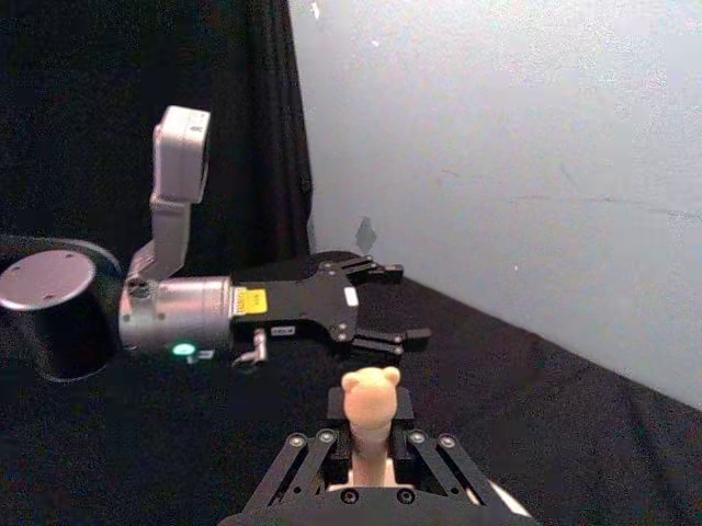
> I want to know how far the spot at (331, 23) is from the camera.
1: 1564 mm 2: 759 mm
2: 759 mm
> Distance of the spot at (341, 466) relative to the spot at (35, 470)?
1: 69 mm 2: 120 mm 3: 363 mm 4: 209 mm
3: 363 mm
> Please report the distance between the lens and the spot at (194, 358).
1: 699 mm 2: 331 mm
2: 331 mm
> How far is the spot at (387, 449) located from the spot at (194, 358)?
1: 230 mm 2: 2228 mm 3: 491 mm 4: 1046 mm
1: 230 mm
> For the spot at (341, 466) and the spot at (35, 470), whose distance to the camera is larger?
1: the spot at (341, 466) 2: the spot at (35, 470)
2: the spot at (35, 470)
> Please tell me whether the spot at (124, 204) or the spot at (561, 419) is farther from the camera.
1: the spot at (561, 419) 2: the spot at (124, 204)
2: the spot at (124, 204)
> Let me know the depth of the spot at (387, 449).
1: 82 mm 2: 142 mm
2: 142 mm
